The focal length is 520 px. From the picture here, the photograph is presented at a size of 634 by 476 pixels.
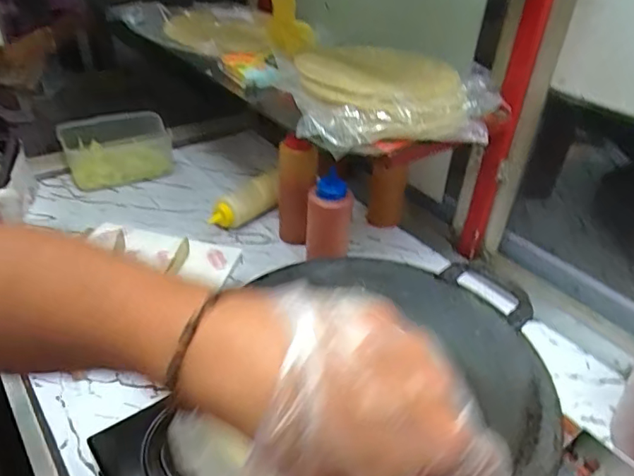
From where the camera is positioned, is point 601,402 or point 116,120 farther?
point 116,120

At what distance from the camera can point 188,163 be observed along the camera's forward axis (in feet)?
3.821

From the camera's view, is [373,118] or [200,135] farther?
[200,135]

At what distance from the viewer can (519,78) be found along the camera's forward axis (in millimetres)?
722

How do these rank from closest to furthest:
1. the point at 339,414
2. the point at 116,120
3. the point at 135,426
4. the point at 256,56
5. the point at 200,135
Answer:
the point at 339,414, the point at 135,426, the point at 256,56, the point at 116,120, the point at 200,135

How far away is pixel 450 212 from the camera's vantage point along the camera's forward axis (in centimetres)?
94.1

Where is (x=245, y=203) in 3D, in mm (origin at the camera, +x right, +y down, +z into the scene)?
(-132, -64, 960)

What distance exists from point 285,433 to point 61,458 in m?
0.466

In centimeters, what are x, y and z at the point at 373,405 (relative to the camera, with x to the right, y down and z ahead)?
(2.3, 6.7, 21.0)

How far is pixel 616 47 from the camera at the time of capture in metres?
0.610

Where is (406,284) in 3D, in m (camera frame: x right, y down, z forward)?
(0.105, 0.055, 0.616)

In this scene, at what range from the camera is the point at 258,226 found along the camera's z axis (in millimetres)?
955

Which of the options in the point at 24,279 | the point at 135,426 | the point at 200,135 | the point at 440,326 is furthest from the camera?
the point at 200,135

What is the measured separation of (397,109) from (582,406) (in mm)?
434

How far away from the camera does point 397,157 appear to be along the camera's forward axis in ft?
2.064

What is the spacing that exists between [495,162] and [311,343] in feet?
2.156

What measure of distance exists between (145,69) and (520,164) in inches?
41.65

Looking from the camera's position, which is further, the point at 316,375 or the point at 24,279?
the point at 24,279

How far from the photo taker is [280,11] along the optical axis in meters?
0.789

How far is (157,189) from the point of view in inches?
41.97

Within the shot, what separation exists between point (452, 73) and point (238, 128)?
0.665 metres

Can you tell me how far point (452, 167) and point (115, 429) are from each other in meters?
0.651

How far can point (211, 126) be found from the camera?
4.195 ft
